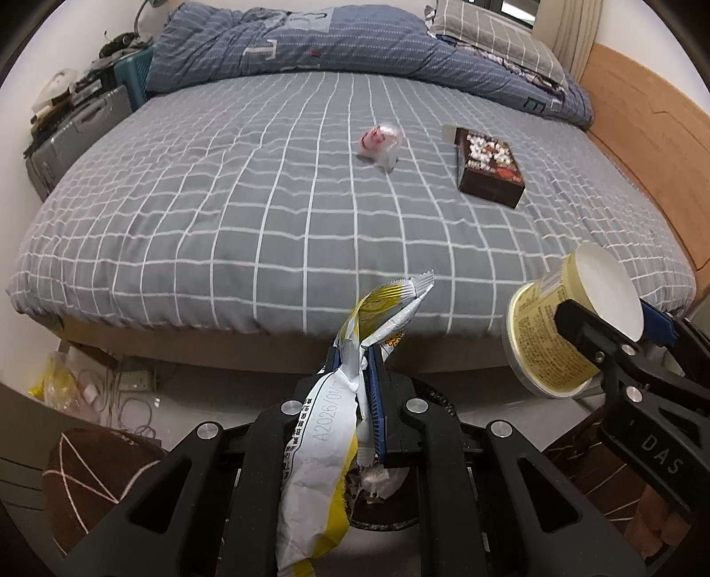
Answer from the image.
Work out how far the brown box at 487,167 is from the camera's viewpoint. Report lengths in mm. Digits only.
308
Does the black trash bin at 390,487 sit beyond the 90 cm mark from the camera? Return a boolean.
False
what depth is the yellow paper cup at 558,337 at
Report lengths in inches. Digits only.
4.4
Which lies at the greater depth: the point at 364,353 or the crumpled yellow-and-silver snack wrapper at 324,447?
point at 364,353
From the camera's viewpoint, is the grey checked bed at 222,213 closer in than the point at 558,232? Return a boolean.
True
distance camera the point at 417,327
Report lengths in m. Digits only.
0.266
